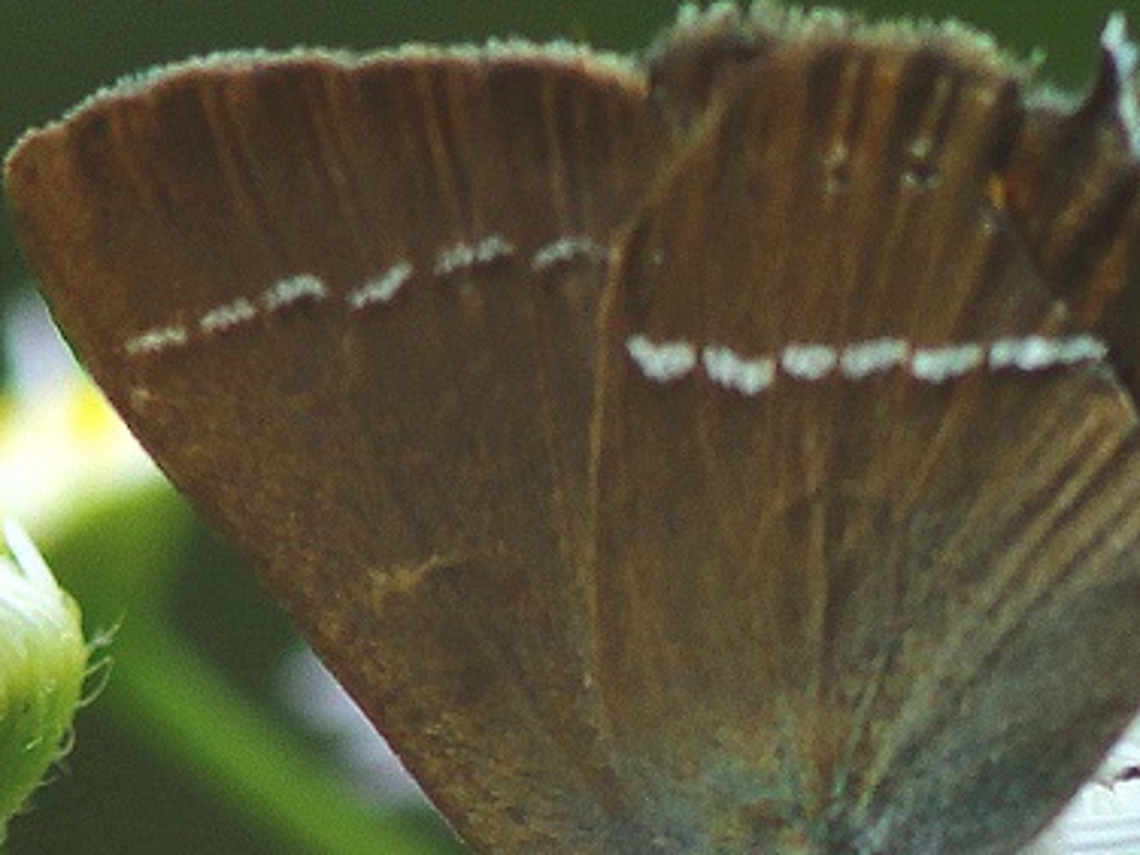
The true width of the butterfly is 2.0 cm.
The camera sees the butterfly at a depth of 9.7 cm.
